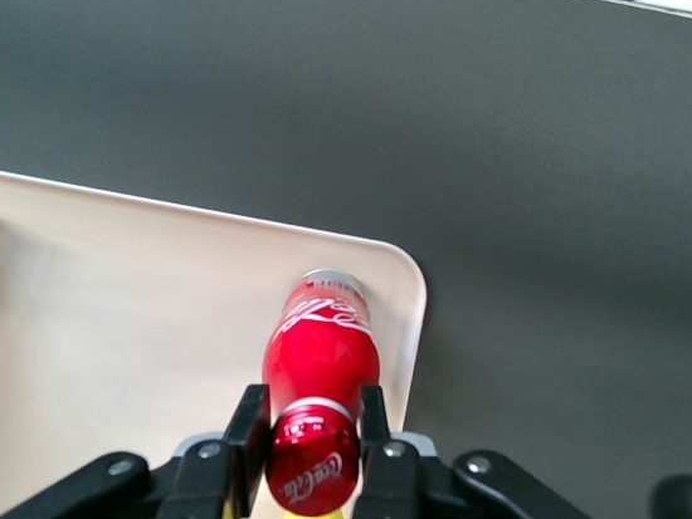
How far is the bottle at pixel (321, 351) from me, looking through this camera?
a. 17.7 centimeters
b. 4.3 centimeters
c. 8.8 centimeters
a.
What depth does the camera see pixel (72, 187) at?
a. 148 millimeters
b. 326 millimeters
b.
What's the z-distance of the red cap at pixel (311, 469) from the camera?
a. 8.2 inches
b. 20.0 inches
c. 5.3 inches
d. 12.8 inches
c.
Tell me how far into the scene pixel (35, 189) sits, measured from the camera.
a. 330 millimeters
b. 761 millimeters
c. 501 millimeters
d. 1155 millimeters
a.
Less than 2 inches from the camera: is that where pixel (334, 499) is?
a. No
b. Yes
a.
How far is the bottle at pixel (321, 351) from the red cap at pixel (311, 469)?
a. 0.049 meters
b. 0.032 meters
a.
